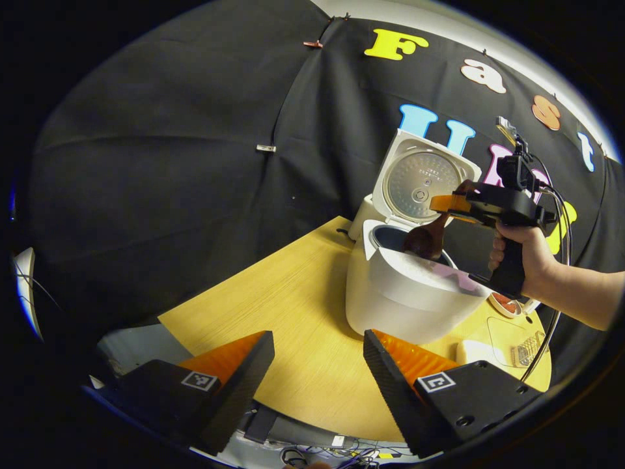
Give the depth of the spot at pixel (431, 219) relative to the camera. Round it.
0.48 m.
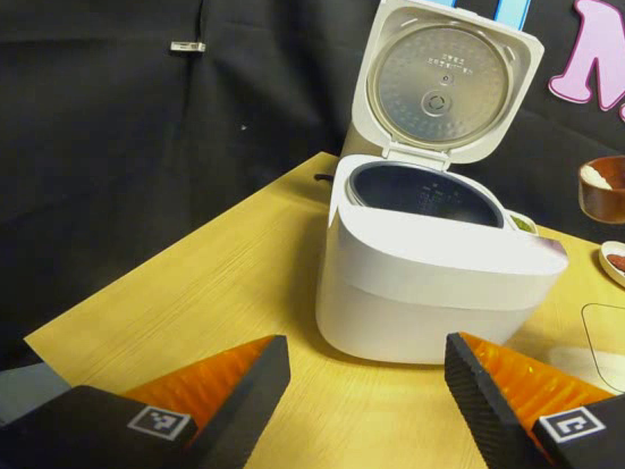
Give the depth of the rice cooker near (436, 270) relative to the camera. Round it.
0.27 m.
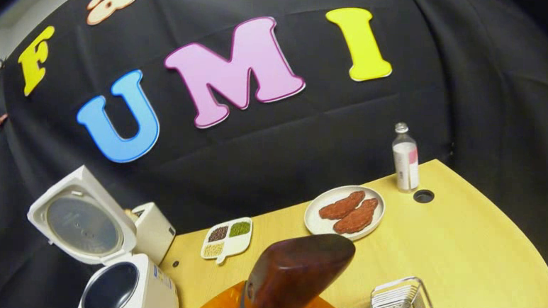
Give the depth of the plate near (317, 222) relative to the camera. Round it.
0.53 m.
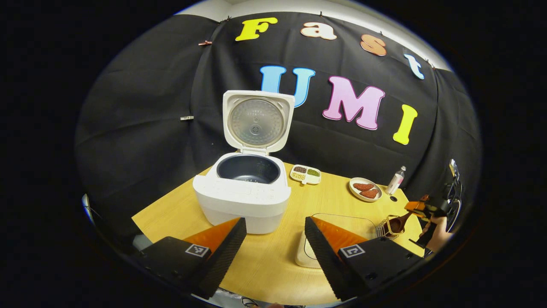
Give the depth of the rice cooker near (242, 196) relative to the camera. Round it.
0.25 m.
